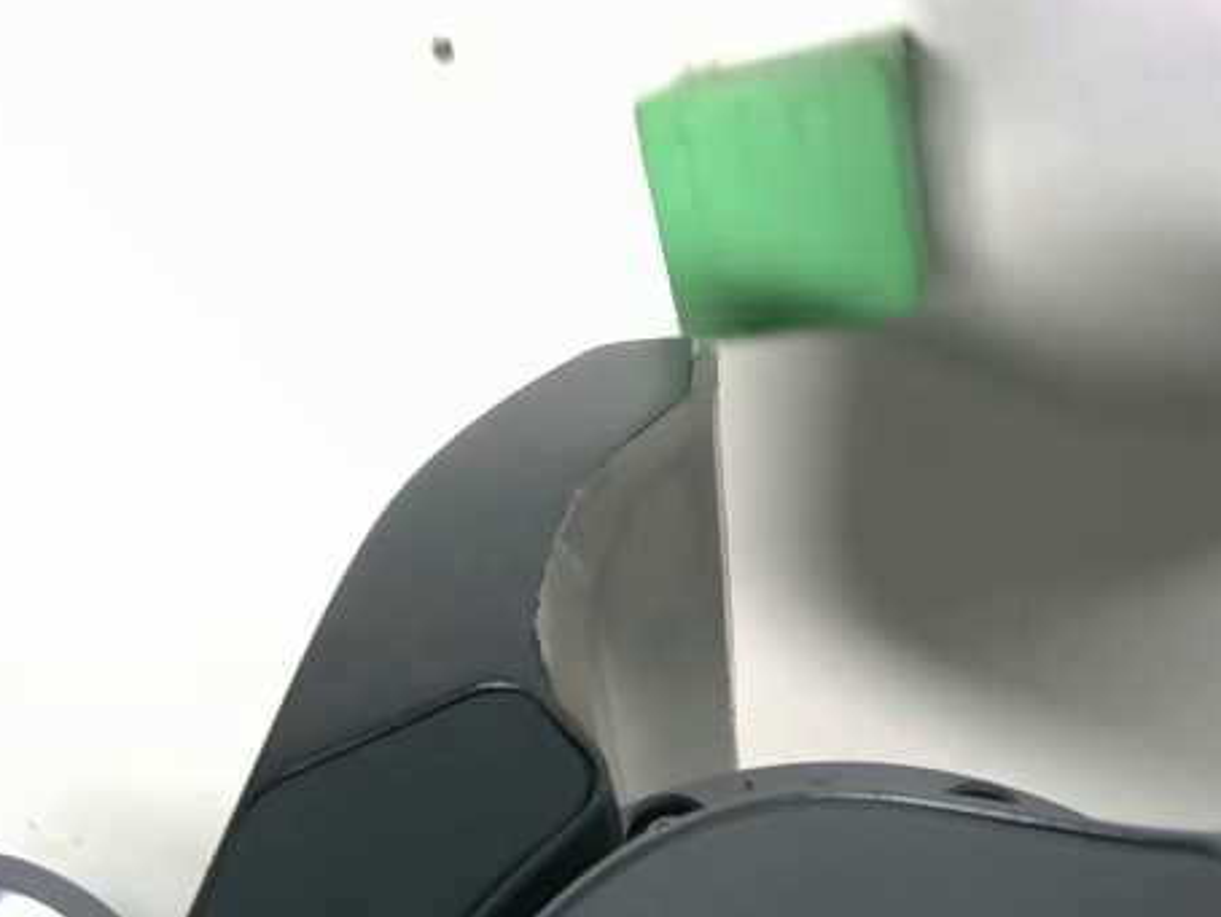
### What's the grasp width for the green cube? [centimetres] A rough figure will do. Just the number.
4

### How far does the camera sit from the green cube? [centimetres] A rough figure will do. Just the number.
16

